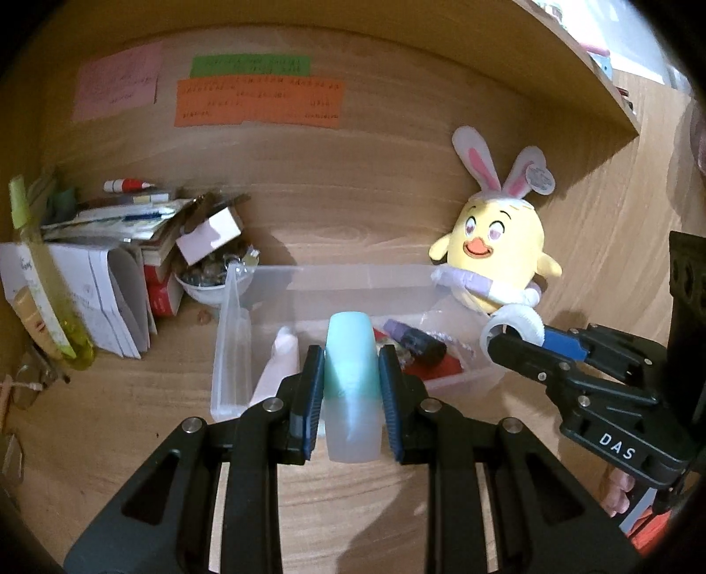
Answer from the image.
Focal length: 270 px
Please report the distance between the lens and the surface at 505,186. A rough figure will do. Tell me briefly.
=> Roughly 0.34 meters.
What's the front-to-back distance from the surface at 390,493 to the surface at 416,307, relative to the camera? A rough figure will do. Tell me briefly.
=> 0.19 meters more distance.
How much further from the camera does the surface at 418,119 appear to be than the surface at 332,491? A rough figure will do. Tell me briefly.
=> by 0.15 meters
